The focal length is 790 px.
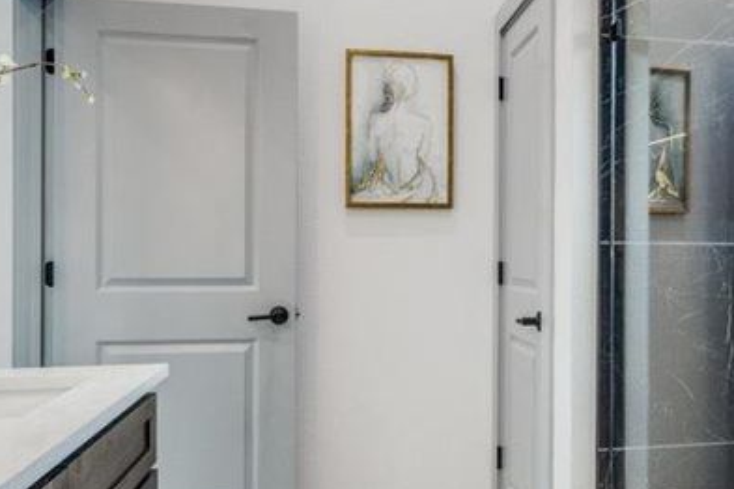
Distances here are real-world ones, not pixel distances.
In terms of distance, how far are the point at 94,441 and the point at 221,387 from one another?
5.34 ft

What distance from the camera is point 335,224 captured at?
3274 mm

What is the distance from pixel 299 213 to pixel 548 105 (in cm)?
119

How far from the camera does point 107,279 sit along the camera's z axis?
306 centimetres

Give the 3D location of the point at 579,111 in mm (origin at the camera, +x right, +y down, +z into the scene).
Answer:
(633, -393, 2271)

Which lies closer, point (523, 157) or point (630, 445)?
point (630, 445)

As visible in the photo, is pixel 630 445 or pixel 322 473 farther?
pixel 322 473

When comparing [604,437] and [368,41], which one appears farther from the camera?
[368,41]

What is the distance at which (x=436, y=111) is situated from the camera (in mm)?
3254

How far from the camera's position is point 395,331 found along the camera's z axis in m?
3.28

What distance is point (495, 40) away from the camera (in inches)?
127

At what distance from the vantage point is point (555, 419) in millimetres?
2372

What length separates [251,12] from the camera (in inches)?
121

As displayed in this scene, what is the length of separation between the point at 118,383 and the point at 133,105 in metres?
1.62

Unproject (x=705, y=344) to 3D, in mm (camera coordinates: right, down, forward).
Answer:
(836, 247, 1840)

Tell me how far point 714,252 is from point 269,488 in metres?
1.91

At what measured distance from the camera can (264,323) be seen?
3.06m

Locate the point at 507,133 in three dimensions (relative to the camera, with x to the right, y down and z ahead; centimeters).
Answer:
(57, -44, 313)

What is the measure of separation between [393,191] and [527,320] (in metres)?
0.88

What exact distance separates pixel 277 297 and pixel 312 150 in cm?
62

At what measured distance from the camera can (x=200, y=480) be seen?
304cm
